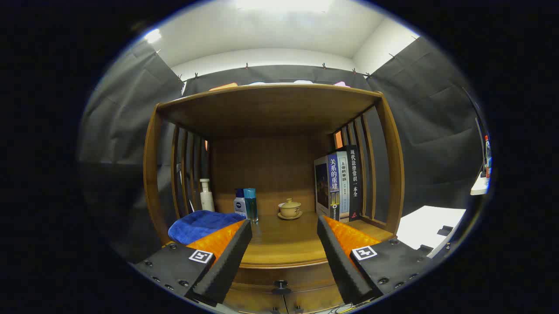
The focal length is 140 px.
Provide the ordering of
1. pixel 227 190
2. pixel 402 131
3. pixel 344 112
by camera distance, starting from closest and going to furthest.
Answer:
pixel 344 112 → pixel 227 190 → pixel 402 131

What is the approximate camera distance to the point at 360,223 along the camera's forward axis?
34.0cm

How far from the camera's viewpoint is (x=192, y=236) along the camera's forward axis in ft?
0.727

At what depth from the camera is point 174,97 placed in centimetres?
73.4

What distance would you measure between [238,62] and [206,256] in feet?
4.908

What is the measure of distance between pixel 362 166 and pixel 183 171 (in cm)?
53.5

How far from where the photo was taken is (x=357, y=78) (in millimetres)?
987

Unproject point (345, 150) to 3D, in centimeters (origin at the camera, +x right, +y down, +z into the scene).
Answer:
(18.5, -4.2, 39.8)

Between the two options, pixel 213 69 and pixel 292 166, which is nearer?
pixel 292 166

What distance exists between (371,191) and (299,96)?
32.7cm

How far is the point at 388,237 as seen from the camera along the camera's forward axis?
0.215 m

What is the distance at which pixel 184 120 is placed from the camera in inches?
12.42

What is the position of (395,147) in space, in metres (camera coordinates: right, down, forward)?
(0.241, -0.039, 0.235)

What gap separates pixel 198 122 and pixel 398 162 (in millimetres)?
526

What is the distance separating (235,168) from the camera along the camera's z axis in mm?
566

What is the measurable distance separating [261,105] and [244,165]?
1.080 feet

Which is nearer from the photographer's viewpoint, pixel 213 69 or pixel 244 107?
pixel 244 107

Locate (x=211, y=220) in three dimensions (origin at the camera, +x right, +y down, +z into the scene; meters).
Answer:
(-0.194, 0.178, 0.318)

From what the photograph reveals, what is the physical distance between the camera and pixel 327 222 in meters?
0.127

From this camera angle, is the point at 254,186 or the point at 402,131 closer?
the point at 254,186

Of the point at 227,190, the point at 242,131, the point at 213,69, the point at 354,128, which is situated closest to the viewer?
the point at 354,128

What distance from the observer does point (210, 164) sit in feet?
1.798

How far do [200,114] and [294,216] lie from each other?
0.466 metres
